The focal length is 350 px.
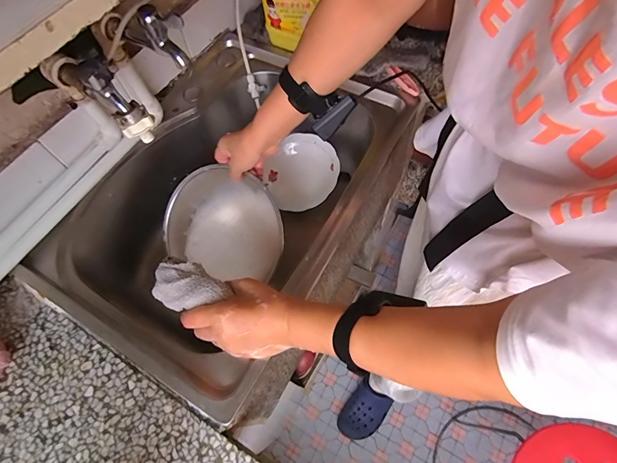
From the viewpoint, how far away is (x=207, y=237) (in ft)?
2.263

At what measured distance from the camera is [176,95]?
25.40 inches

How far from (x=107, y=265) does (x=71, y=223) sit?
0.131 meters

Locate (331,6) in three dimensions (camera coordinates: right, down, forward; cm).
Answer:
(2.5, -23.9, 37.4)

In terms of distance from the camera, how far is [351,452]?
1072 mm

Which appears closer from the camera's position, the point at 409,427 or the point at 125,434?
the point at 125,434

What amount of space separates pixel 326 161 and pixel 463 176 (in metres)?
0.374

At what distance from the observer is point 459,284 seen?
49.3cm

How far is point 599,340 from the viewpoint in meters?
0.174

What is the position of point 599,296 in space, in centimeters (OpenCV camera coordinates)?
(14.8, 3.3, 17.9)

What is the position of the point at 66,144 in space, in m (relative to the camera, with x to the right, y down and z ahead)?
(-0.362, -0.130, 0.525)

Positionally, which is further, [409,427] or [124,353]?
[409,427]

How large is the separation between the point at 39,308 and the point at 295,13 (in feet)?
1.992

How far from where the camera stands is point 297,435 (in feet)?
3.591

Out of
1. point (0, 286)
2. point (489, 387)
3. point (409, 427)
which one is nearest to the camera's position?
point (489, 387)

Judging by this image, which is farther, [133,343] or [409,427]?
[409,427]

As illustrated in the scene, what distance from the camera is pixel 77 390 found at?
43.4cm

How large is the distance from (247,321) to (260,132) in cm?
26.7

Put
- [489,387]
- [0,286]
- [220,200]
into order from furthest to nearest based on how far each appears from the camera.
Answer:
[220,200]
[0,286]
[489,387]

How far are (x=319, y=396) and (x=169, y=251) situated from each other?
742mm

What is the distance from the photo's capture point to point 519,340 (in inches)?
8.44

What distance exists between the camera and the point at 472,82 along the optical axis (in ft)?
0.952

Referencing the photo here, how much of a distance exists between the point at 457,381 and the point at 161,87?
653mm
